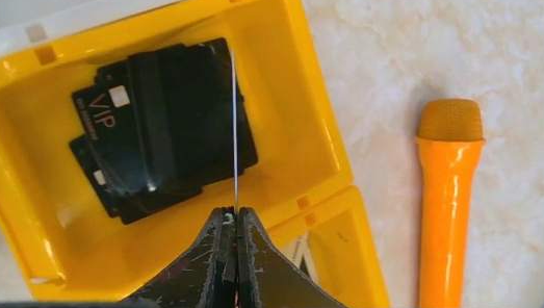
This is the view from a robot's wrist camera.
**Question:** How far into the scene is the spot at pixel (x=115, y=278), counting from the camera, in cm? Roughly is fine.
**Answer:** It's 21 cm away.

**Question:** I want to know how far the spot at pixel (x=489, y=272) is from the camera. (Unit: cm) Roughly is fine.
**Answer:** About 43 cm from the camera.

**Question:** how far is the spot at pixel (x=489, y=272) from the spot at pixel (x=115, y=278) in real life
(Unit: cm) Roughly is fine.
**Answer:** They're about 36 cm apart.

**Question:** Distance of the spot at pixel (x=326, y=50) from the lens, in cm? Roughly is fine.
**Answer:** It's roughly 33 cm from the lens.

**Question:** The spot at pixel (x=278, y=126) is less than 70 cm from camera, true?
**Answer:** Yes

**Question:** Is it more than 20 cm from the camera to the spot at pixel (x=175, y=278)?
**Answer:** No

